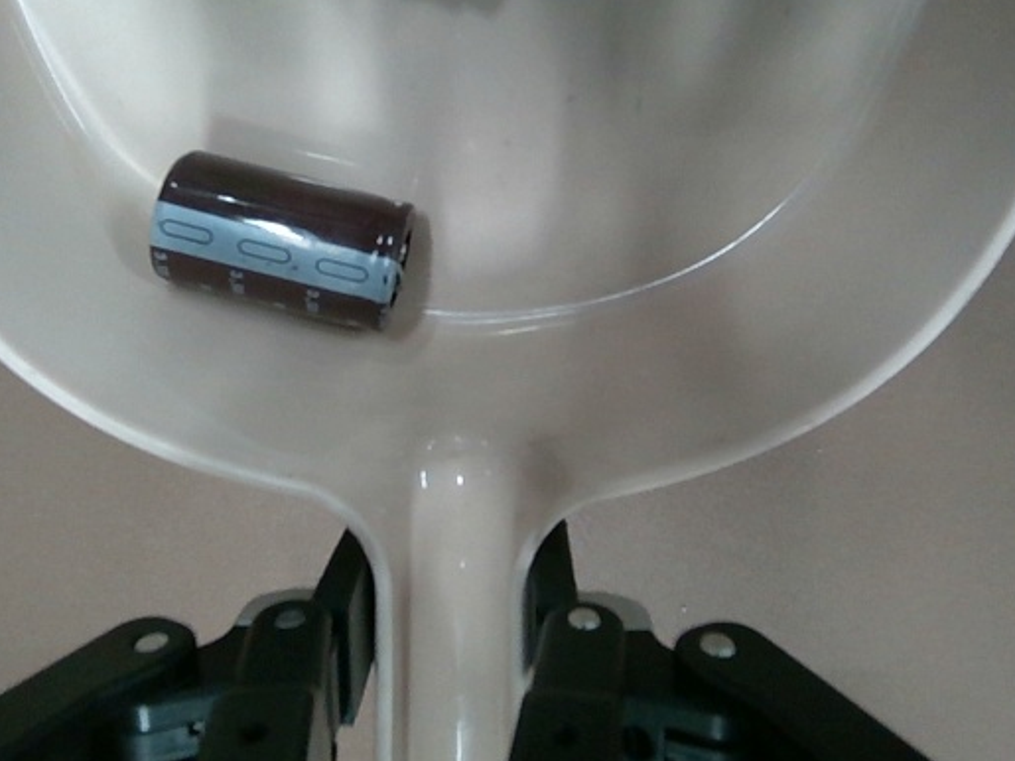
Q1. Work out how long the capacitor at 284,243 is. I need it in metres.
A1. Approximately 0.058 metres.

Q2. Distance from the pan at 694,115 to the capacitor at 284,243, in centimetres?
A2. Somewhere around 10.4 centimetres.

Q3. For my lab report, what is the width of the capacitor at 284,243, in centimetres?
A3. Close to 3.1 centimetres.

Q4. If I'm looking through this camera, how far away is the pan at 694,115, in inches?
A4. Roughly 7.4 inches from the viewpoint.

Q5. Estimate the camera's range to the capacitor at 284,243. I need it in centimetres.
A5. I'd say 17.8 centimetres.

